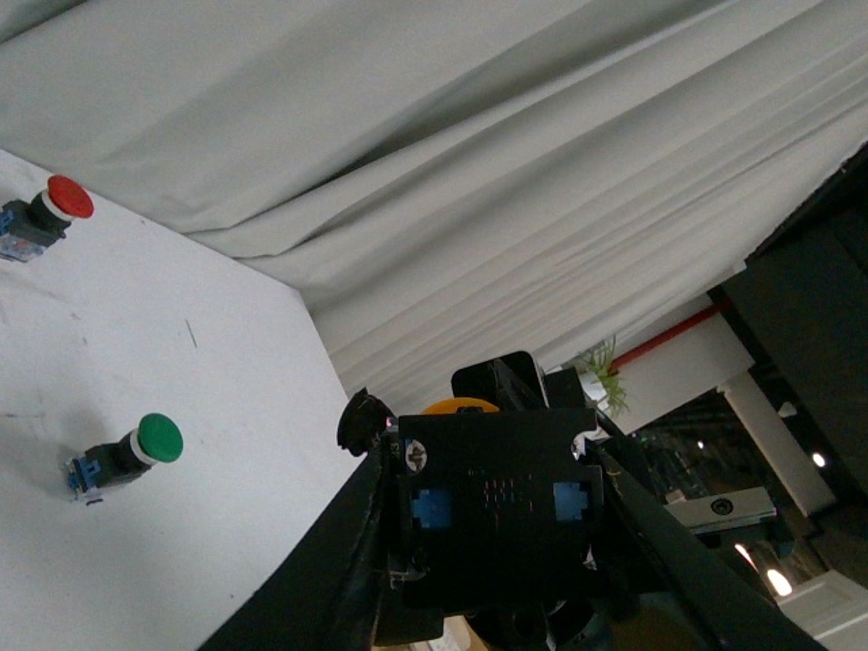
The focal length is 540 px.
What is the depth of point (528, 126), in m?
0.749
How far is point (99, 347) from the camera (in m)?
0.472
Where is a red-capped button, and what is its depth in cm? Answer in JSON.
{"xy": [68, 195], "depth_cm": 41.9}
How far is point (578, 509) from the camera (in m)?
0.086
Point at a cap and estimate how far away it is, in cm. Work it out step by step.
Position in the image: (160, 441)
Edge pixels: (160, 414), (160, 460)
Apparent size = 460 - 414 = 46 px
Physical size ≈ 3.3 cm
Depth = focal length * physical size / apparent size = 540 * 3.3 / 46 = 38.7 cm
